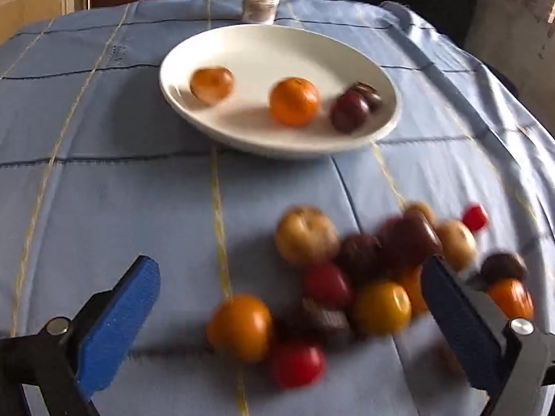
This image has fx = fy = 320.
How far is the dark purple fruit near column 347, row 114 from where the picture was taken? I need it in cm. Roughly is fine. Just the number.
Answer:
29
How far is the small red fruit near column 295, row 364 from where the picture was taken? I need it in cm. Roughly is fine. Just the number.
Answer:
15
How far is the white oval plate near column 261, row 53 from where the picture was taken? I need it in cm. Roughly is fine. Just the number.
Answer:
40
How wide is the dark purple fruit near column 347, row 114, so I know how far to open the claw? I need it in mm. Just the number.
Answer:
40
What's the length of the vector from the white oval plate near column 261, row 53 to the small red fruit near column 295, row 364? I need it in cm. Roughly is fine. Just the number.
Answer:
36
